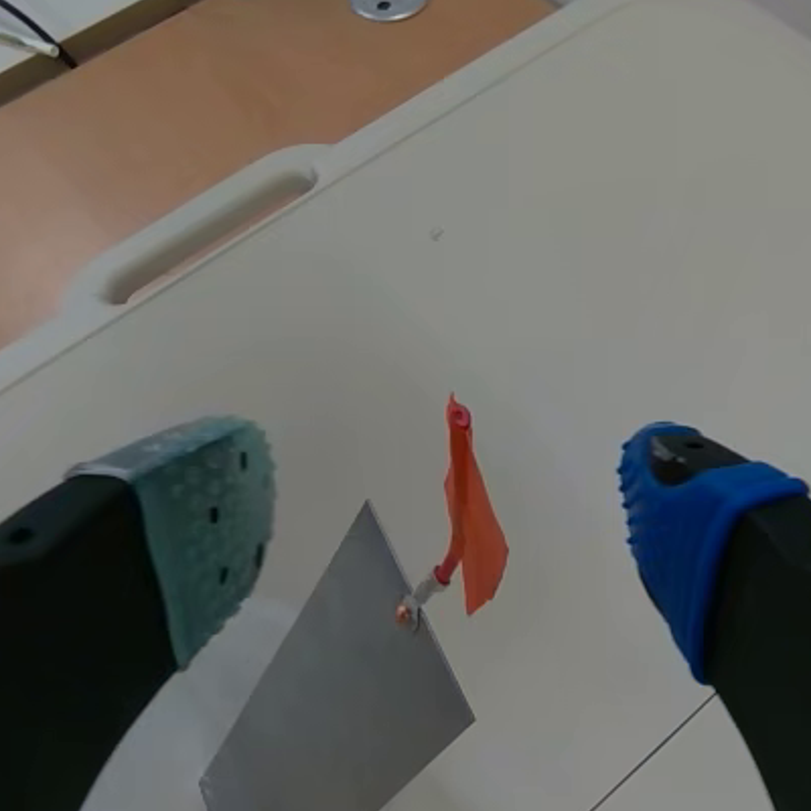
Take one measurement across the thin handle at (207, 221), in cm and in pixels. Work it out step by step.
Actual size ≈ 12.9 cm
Edge pixels: (65, 307), (327, 149)
Size in pixels = √((327 − 65)² + (307 − 149)²) = 306 px
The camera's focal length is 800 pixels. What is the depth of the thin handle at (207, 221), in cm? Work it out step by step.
Depth = focal length × actual size ÷ size in pixels = 800 × 12.9 ÷ 306 = 33.7 cm
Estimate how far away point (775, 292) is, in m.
0.31
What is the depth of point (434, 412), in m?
0.29
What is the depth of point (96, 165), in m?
0.65
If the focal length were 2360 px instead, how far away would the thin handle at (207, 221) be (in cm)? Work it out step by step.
Depth = focal length × actual size ÷ size in pixels = 2360 × 12.9 ÷ 306 = 99.5 cm
